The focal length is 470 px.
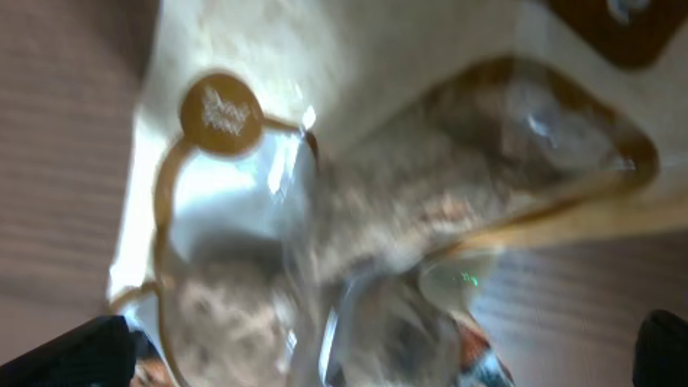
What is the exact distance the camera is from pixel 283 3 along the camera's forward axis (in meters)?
0.115

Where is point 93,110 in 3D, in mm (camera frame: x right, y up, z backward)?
(-72, 24, -134)

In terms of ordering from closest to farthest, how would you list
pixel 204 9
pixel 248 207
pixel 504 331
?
pixel 204 9, pixel 248 207, pixel 504 331

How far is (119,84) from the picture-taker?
0.130 metres

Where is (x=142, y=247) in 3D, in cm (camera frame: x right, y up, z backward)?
(-6.5, -1.7, -15.3)

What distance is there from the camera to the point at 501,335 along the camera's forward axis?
16.5 cm

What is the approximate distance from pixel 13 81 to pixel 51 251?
5.8 cm

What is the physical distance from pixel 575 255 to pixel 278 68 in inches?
4.22

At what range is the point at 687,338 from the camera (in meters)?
0.074

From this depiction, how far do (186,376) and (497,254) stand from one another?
10.2cm

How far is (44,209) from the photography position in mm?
151

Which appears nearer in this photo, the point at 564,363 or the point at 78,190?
the point at 78,190

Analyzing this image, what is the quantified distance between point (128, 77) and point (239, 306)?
0.070 m

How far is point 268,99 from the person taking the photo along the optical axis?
12.6 centimetres

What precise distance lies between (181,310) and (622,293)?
139 mm

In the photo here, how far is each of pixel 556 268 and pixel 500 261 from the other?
0.018m

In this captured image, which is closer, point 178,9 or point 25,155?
point 178,9

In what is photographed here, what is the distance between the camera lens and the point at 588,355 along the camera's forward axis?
0.166 metres

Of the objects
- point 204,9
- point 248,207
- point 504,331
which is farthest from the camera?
point 504,331

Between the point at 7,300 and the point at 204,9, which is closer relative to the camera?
the point at 204,9

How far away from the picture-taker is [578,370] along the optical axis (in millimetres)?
170

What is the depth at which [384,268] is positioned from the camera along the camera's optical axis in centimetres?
10.2

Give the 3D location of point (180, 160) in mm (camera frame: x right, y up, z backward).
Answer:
(-47, 10, -136)
